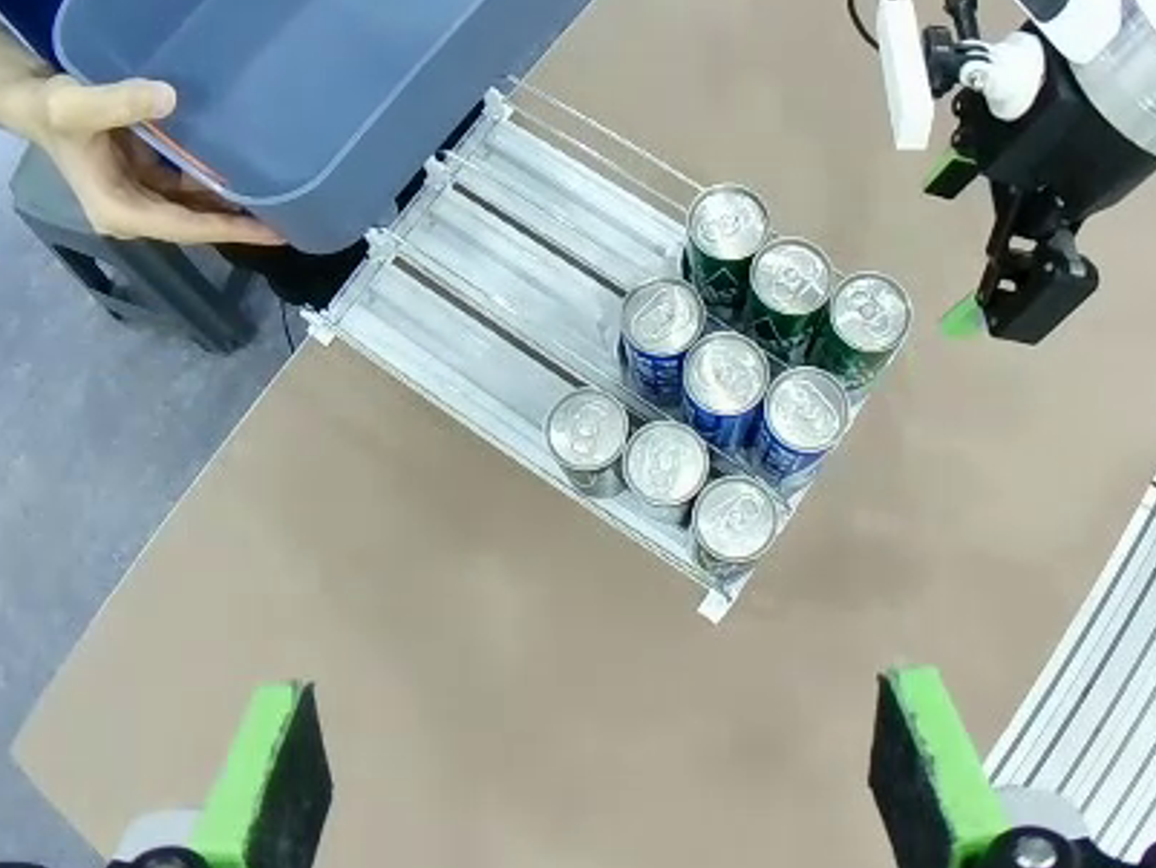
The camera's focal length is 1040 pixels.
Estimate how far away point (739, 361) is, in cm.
61.1
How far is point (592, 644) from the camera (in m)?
0.714
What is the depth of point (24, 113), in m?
0.494
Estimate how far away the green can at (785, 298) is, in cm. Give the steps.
Real size ~ 4.6 cm
Edge pixels: (750, 295), (825, 303)
Size in the image = sqrt((825 - 750)**2 + (303 - 295)**2) = 75 px
Depth = focal length * real size / size in the image = 1040 * 4.6 / 75 = 63.8 cm
